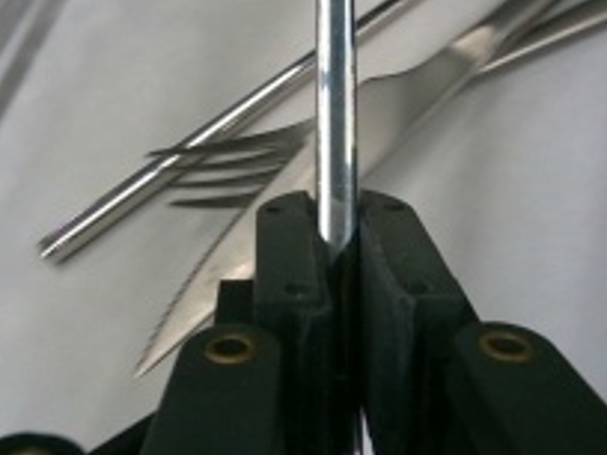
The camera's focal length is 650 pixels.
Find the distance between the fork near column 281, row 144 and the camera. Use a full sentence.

In this image, the depth of the fork near column 281, row 144 is roughly 7.3 inches.

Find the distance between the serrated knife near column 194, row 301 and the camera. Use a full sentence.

In this image, the depth of the serrated knife near column 194, row 301 is roughly 6.0 inches.

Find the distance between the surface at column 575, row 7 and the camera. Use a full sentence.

In this image, the depth of the surface at column 575, row 7 is roughly 7.4 inches.

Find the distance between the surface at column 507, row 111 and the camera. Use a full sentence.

In this image, the depth of the surface at column 507, row 111 is roughly 7.2 inches.

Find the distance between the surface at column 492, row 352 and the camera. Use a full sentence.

In this image, the depth of the surface at column 492, row 352 is roughly 2.8 inches.

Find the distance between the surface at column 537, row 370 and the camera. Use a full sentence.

In this image, the depth of the surface at column 537, row 370 is roughly 2.6 inches.

